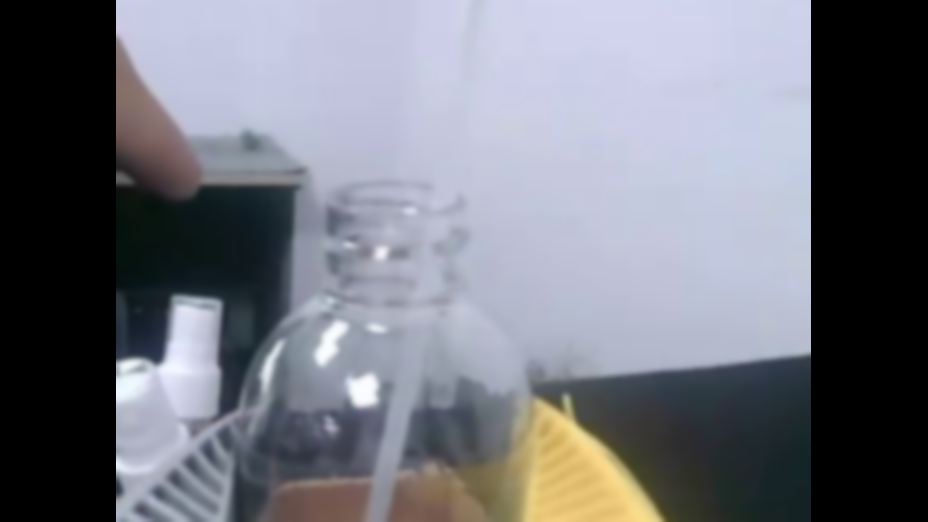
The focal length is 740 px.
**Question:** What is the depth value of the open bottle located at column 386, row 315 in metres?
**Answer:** about 0.10 m

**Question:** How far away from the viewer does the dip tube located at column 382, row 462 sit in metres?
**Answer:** about 0.09 m

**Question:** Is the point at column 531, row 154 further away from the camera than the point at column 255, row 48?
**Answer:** no

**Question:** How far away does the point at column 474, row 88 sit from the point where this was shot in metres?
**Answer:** about 1.41 m

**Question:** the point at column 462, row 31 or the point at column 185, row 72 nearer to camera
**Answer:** the point at column 462, row 31

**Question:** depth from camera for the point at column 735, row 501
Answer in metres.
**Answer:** about 0.45 m

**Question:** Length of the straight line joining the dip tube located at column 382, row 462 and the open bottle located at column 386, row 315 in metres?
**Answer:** about 0.02 m

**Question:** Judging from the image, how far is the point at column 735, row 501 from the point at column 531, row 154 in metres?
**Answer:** about 0.86 m

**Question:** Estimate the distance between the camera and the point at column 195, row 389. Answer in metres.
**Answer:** about 0.24 m

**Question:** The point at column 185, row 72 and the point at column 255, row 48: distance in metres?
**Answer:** about 0.17 m

